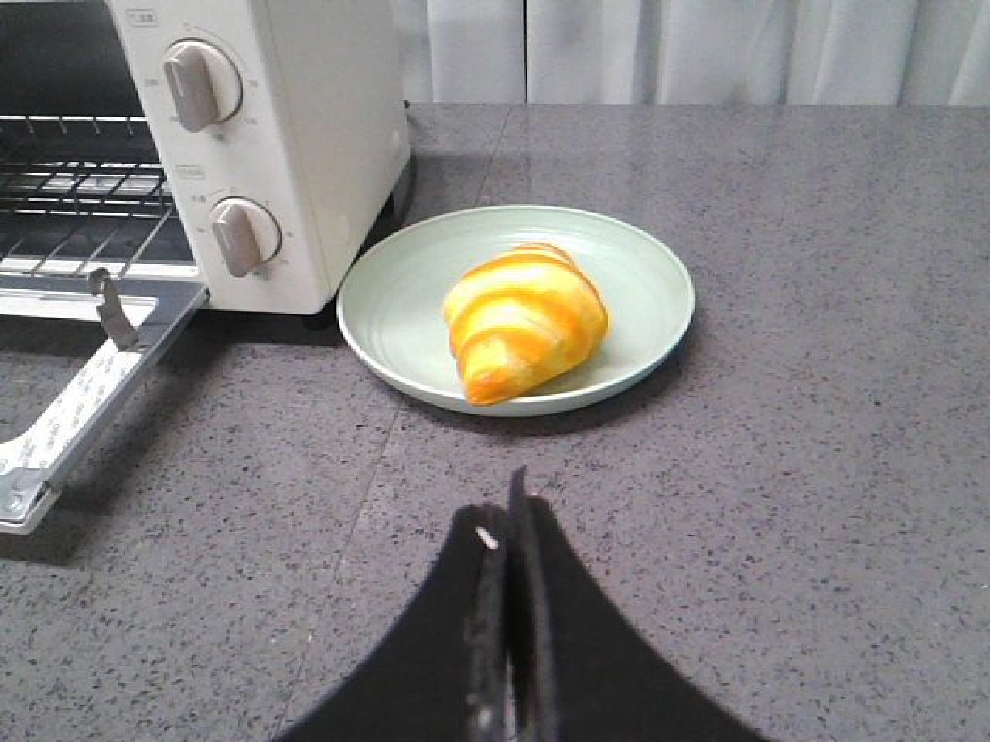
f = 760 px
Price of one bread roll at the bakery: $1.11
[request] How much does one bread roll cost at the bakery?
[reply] One bread roll costs $1.11.
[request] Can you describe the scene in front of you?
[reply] A croissant sits on a pale green plate on a speckled grey surface. To the left is a white toaster oven with its door open and a wire rack inside. My dark gripper is visible at the bottom, and there is a pale pleated curtain in the background.
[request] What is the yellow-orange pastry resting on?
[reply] A pale green plate
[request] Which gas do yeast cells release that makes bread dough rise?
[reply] Yeast cells release carbon dioxide, which makes the dough rise.
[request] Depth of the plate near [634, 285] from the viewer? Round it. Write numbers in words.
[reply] forty-five centimetres
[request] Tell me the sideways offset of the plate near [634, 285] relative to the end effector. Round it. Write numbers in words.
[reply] eight centimetres to the right
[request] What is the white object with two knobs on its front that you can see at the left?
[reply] It is a toaster oven.
